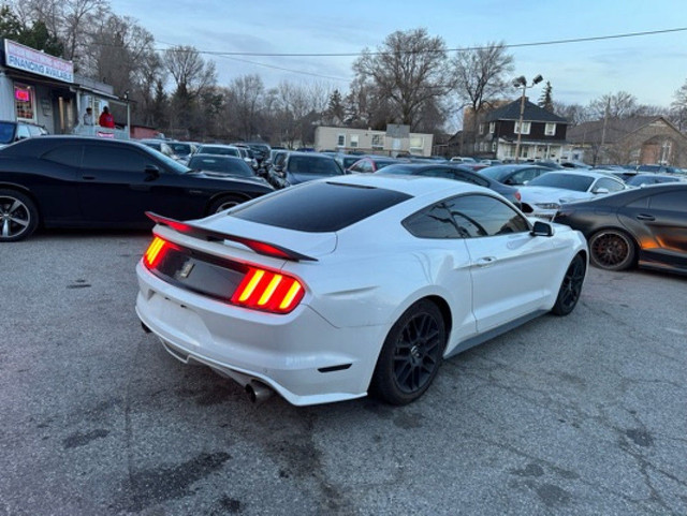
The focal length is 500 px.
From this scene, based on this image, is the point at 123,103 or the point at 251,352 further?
the point at 123,103

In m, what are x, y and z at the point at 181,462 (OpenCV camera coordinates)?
(-0.84, 1.07, 2.59)

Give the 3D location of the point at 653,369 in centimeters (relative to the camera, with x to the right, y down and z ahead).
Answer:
(260, 94, 416)

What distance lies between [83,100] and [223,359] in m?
30.4

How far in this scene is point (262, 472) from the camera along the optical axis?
8.41ft

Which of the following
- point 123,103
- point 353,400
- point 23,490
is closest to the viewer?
point 23,490

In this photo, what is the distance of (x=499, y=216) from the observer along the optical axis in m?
4.31

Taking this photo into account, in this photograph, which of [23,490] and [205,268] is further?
[205,268]

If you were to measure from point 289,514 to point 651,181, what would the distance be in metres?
20.8

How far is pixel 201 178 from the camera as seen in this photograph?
810 centimetres

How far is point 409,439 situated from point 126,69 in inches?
2980

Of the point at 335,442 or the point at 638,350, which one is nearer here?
the point at 335,442

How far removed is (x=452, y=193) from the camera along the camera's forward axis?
385cm

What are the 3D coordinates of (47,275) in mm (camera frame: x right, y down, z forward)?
(-3417, 198, 5734)

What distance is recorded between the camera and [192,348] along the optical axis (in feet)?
9.44

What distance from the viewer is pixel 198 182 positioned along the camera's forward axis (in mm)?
8031

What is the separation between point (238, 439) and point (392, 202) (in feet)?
6.08

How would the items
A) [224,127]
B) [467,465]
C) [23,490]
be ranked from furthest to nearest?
[224,127] → [467,465] → [23,490]

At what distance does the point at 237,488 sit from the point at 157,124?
74174 mm

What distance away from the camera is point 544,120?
210ft

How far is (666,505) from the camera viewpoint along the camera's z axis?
248 cm

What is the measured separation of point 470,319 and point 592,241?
543cm

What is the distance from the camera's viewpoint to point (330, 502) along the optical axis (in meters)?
2.38
